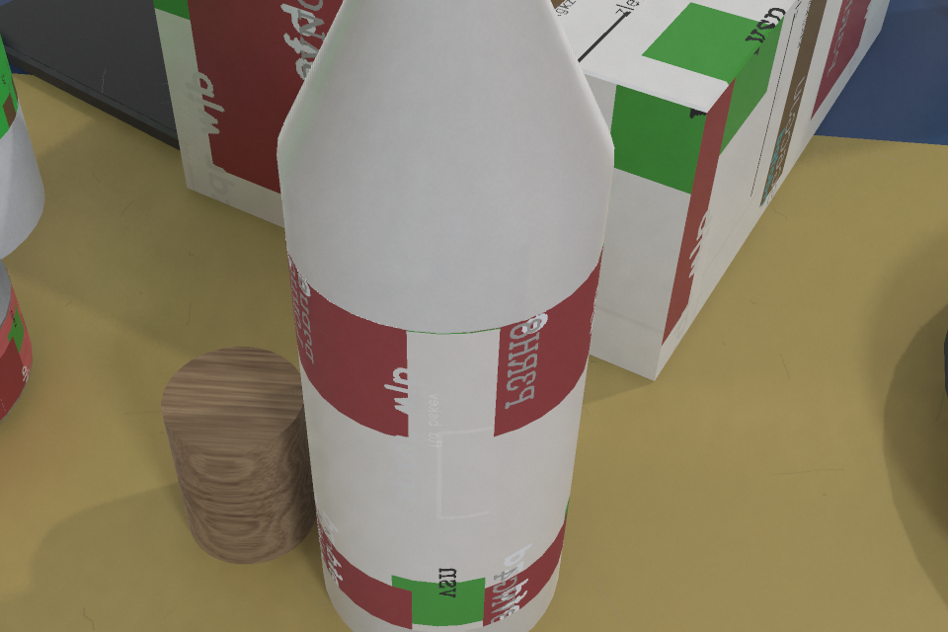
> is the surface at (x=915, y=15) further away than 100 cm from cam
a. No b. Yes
a. No
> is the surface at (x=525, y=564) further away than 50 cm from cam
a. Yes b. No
b. No
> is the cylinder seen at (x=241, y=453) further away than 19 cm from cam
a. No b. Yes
b. Yes
